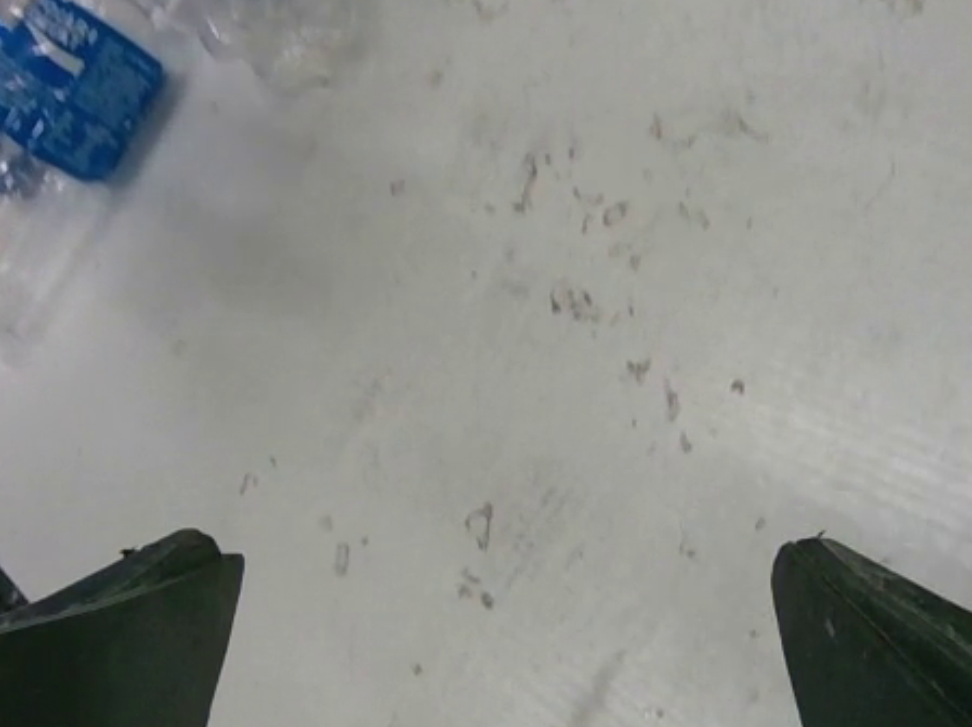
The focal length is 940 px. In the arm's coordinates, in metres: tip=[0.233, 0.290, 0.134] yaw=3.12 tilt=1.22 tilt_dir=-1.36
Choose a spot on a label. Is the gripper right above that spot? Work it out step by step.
Label: pixel (72, 83)
Spot straight below the gripper: (760, 618)
Error right in the picture ≈ -0.287 m
Error up in the picture ≈ 0.252 m
Picture right, in the arm's axes = (cos(yaw), sin(yaw)) = (cos(3.12), sin(3.12)) = (-1.000, 0.022)
Picture up, in the arm's axes = (-sin(yaw), cos(yaw)) = (-0.022, -1.000)
Move = error right × picture right + error up × picture up = -0.287 × (-1.000, 0.022) + 0.252 × (-0.022, -1.000) = (0.281, -0.258) m
New position = tip + move = (0.233, 0.290) + (0.281, -0.258) = (0.514, 0.032) m
Distance to move = √(0.281² + (-0.258)²) = 0.381 m
Lined up (within 0.02 m)? 0.381 ≥ 0.02, so no
